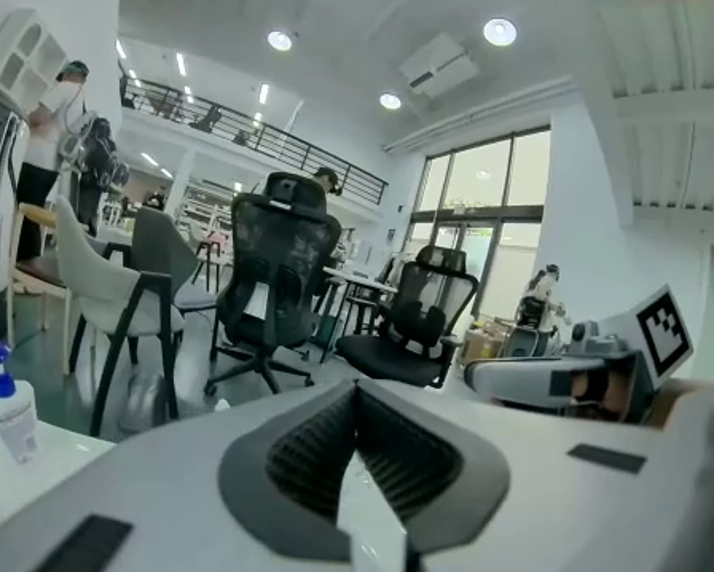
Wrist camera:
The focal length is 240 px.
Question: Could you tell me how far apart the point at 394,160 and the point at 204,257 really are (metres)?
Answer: Approximately 5.92 meters.

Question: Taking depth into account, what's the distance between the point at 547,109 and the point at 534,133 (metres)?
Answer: About 0.55 meters, straight-line.

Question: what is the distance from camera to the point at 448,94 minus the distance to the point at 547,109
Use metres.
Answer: About 1.48 meters further away.

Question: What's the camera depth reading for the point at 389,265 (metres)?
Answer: Looks like 5.56 meters.

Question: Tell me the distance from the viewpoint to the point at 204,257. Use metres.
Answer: About 2.53 meters from the camera.

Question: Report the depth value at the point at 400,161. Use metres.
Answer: Depth: 6.25 meters.

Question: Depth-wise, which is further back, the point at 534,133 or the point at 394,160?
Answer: I think the point at 394,160.

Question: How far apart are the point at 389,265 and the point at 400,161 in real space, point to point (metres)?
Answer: Best guess: 3.17 meters.

